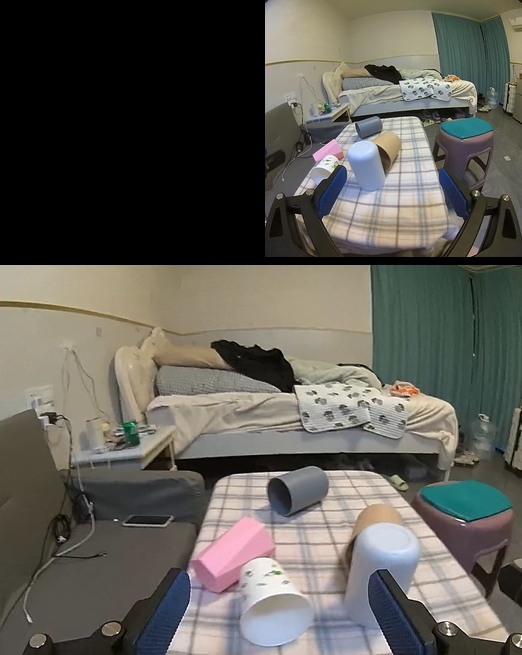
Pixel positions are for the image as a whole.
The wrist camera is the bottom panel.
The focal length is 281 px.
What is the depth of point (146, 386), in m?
1.504
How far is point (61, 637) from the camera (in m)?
0.416
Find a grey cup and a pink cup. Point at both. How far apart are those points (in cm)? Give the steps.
Grey cup: pixel (298, 490), depth ≈ 47.6 cm
Pink cup: pixel (231, 553), depth ≈ 32.5 cm
Difference across the image ≈ 12.0 cm
Depth difference = 47.6 − 32.5 = 15.1 cm
Distance = √(difference across the image² + depth difference²) = √(12.0² + 15.1²) = 19.3 cm
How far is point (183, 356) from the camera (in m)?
1.652
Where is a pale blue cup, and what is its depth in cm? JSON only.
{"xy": [388, 550], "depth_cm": 24.2}
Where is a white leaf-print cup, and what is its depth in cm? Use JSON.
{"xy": [272, 604], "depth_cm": 24.5}
